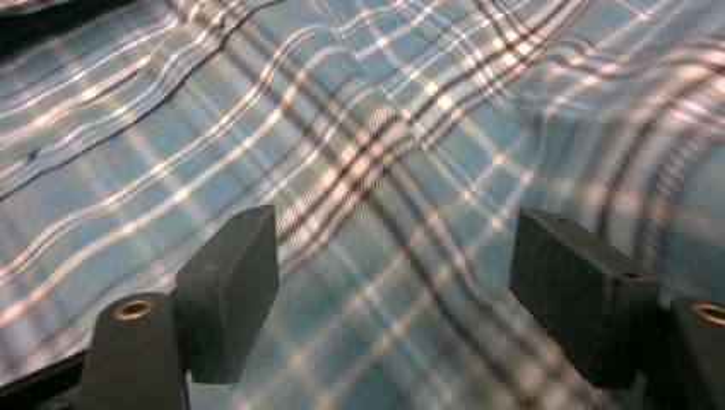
**Question:** Which sits further from the lens, point (93, 163) or point (387, 369)?
**Answer:** point (93, 163)

**Question:** Could you estimate how far point (397, 50) is from the camera in millimetres? Number only.
**Answer:** 174

**Question:** Camera distance of point (166, 168) in millimetres? Number only.
**Answer:** 148

**Question:** Please identify which of point (108, 31) and point (284, 291) is nearest the camera.
**Answer:** point (284, 291)

**Question:** Could you tell me how far apart point (397, 50) and point (284, 291) really are in millimetres? Number only.
**Answer:** 120

**Question:** For this image, determine the depth of point (288, 96). [millimetres] Number only.
**Answer:** 160

